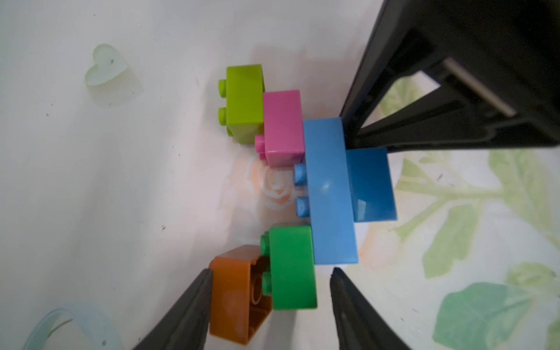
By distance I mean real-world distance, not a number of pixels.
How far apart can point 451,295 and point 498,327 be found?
1.05 inches

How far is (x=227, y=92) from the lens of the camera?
112 mm

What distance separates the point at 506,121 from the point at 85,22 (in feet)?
0.909

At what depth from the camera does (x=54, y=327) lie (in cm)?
13.0

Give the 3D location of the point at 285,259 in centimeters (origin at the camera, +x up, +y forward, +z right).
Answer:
(-4.0, 9.3, 0.5)

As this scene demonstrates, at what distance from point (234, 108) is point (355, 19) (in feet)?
0.377

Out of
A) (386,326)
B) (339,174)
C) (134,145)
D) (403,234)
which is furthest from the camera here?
(134,145)

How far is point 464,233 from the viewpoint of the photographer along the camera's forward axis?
117 millimetres

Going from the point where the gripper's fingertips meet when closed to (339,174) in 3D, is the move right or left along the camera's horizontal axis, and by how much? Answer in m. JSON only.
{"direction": "right", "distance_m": 0.032}

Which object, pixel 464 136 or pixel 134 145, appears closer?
pixel 464 136

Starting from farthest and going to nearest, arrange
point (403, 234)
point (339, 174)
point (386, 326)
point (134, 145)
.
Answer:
point (134, 145) > point (403, 234) > point (339, 174) > point (386, 326)

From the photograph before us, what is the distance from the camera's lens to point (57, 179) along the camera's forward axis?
0.478 feet

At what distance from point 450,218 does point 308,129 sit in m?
0.103

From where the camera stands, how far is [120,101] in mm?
151

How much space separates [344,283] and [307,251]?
0.019 m

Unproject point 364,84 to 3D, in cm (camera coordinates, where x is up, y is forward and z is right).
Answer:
(3.3, 8.1, 3.7)

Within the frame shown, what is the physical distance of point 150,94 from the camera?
15.0 cm

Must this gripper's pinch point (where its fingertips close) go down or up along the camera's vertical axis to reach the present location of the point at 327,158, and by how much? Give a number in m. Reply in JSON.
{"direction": "up", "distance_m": 0.056}

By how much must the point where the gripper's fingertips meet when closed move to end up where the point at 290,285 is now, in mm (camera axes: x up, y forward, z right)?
(0, -4, 7)

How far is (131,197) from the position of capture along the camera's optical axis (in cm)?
13.9

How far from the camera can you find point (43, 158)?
0.489ft

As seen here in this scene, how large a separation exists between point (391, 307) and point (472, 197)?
0.080 meters

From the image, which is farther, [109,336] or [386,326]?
[109,336]

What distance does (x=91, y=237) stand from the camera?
5.40 inches

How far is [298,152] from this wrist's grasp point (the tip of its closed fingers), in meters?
0.061

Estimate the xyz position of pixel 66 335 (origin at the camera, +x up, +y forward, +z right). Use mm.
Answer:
(-102, 128, -136)

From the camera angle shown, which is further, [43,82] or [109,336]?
[43,82]
